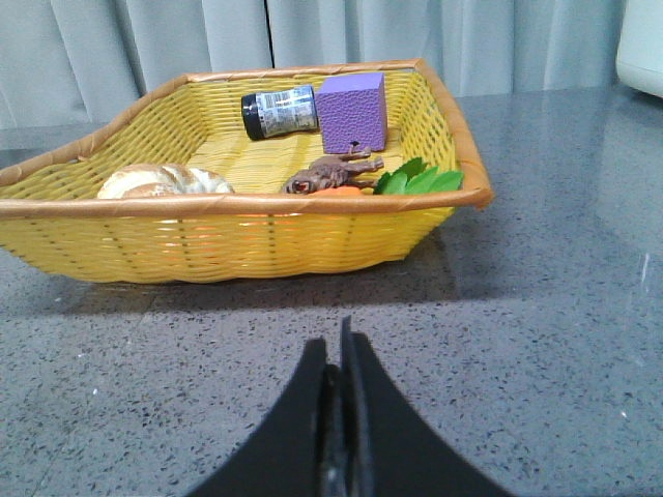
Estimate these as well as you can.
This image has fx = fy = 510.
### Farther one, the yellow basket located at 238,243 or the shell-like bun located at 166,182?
Of the yellow basket located at 238,243 and the shell-like bun located at 166,182, the more distant from the viewpoint is the shell-like bun.

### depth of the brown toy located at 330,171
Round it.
From the lens, the brown toy located at 330,171 is about 37 cm away.

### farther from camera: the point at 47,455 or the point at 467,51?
Of the point at 47,455 and the point at 467,51, the more distant from the viewpoint is the point at 467,51.

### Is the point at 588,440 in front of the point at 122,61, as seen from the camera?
yes

